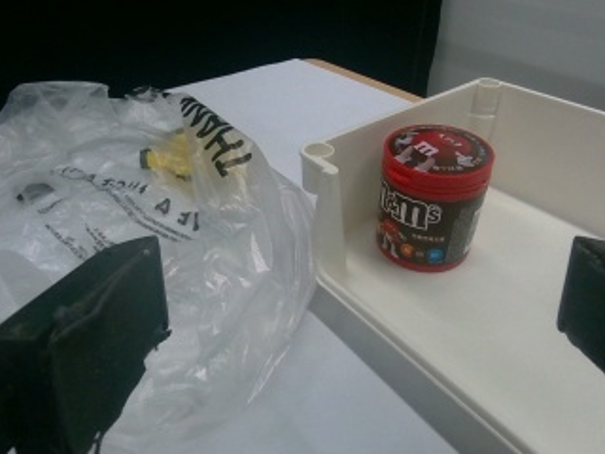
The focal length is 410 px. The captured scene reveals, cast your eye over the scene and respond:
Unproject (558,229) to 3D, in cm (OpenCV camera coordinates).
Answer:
(19.0, 0.2, 29.3)

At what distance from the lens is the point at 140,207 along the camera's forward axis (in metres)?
0.316

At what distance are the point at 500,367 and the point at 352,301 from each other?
8.5 cm

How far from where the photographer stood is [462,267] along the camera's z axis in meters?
0.265

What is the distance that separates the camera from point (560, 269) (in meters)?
0.261

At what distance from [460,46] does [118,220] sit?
1.675m

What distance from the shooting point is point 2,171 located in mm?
314

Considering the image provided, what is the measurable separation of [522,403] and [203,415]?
0.150 m

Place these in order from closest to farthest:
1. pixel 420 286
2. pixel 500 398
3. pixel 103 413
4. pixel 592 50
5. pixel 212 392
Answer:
pixel 103 413 < pixel 212 392 < pixel 500 398 < pixel 420 286 < pixel 592 50

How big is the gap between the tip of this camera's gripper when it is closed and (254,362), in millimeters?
97

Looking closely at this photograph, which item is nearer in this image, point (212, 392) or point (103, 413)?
point (103, 413)

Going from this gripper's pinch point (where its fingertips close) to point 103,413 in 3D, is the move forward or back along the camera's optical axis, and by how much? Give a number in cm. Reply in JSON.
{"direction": "back", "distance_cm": 4.6}

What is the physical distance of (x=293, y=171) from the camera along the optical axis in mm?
370

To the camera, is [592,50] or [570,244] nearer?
[570,244]

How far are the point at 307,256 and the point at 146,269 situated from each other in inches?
6.16

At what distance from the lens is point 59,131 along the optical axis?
1.189 ft

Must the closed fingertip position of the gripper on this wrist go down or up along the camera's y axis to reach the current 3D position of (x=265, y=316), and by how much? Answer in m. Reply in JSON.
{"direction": "down", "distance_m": 0.038}

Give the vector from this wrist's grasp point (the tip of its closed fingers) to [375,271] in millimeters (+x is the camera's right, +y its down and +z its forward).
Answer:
(32, 22, 153)

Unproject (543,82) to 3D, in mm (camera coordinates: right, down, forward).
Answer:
(883, -530, 1445)

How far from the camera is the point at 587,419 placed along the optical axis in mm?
186

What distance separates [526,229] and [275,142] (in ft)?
0.793

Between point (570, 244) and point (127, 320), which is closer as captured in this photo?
point (127, 320)

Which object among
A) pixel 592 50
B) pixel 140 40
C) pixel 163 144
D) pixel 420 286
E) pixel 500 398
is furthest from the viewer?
pixel 592 50

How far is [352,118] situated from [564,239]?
25.2cm

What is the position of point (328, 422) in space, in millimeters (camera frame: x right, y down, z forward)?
(12, 92, 193)

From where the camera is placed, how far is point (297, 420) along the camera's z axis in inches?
7.63

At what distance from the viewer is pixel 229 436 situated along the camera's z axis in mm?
189
